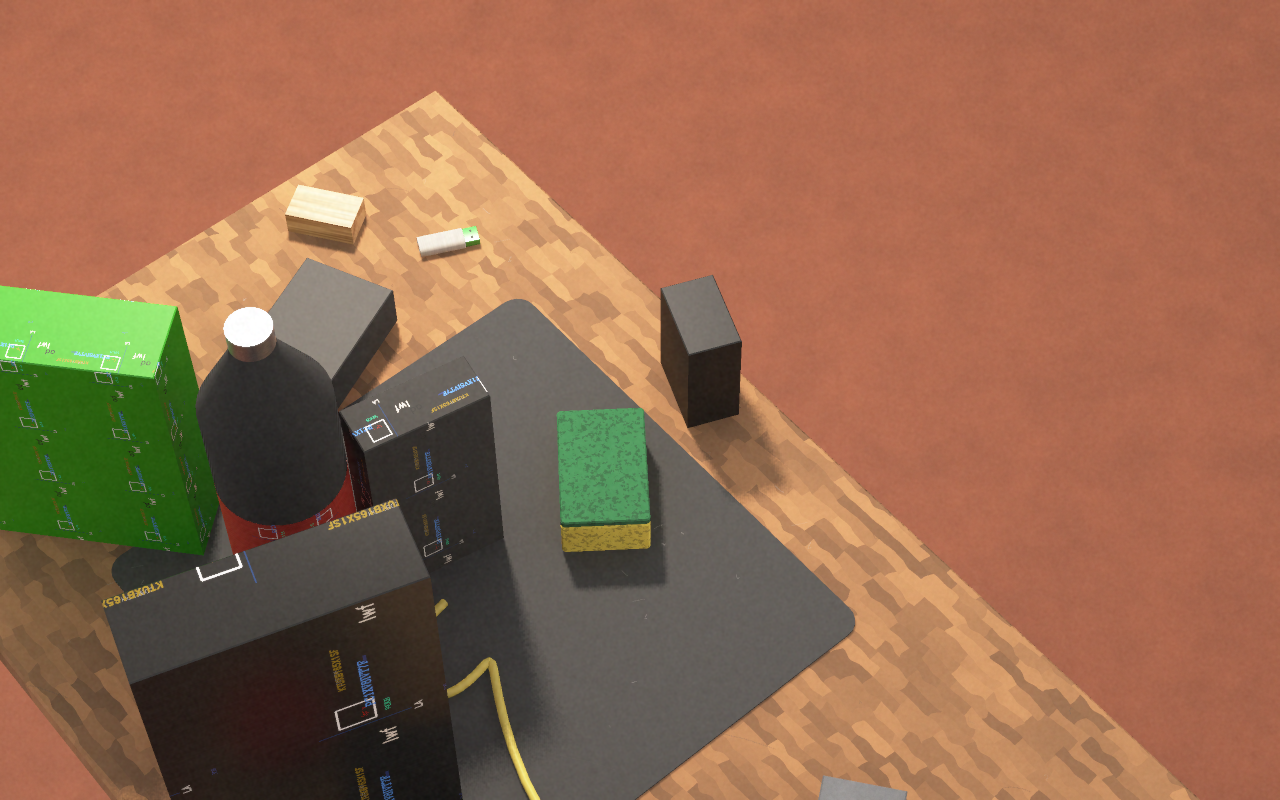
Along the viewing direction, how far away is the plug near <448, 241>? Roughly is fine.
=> 1.9 m.
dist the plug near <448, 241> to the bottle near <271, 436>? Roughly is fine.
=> 0.4 m.
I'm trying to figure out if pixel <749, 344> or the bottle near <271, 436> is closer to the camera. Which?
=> The bottle near <271, 436>.
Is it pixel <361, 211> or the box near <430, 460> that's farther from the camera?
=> Pixel <361, 211>.
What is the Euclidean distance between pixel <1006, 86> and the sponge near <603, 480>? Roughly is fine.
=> 1.3 m.
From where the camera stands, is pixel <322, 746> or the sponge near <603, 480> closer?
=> Pixel <322, 746>.
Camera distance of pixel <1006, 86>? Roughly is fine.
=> 2.9 m.
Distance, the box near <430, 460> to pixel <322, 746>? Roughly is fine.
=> 0.2 m.
